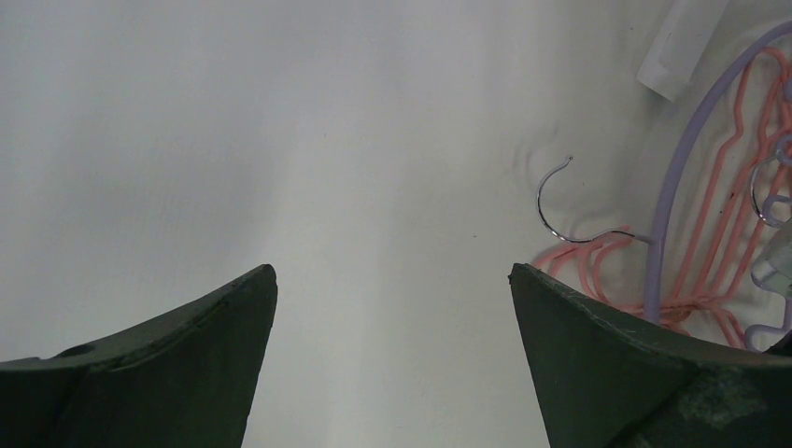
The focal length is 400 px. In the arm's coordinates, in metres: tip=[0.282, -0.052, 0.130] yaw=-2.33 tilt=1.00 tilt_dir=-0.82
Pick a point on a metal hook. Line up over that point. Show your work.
Metal hook: at (612, 231)
Where the gripper would land: (376, 273)
Offset right in the picture ~ 0.170 m
Offset up in the picture ~ 0.030 m
Picture right, in the arm's axes = (cos(yaw), sin(yaw)) = (cos(-2.33), sin(-2.33)) = (-0.688, -0.725)
Picture up, in the arm's axes = (-sin(yaw), cos(yaw)) = (0.725, -0.688)
Move = offset right * picture right + offset up * picture up = 0.170 * (-0.688, -0.725) + 0.030 * (0.725, -0.688) = (-0.095, -0.144) m
Target = tip + move = (0.282, -0.052) + (-0.095, -0.144) = (0.187, -0.196) m
Distance to move = sqrt((-0.095)**2 + (-0.144)**2) = 0.173 m
Lined up before the move (within 0.02 m)? 0.173 >= 0.02, so no
